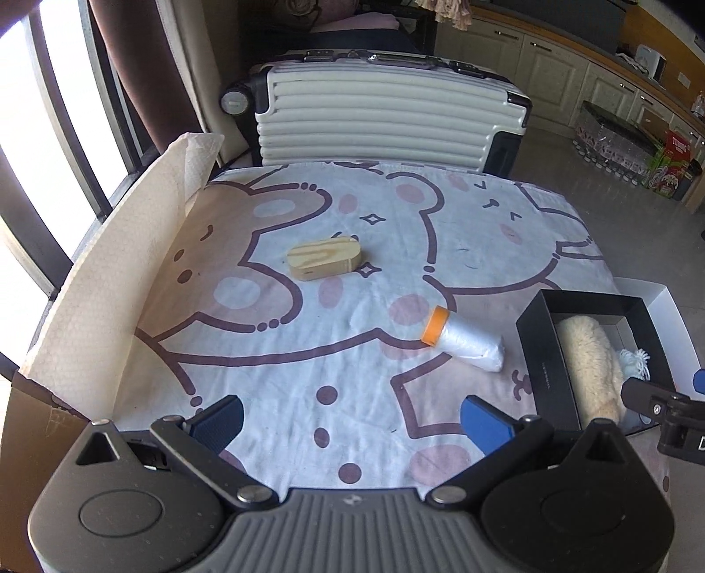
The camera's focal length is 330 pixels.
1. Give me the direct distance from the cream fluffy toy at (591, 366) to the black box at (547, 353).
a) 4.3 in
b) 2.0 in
b)
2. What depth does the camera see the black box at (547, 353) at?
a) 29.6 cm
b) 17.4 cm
a)
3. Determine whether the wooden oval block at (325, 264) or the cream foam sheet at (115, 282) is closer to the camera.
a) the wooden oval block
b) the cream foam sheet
b)
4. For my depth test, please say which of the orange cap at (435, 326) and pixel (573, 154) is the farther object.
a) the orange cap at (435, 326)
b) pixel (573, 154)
b)
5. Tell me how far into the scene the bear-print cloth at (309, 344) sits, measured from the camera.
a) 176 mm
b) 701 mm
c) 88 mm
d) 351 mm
d)
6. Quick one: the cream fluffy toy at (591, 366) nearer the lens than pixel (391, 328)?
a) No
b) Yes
b)
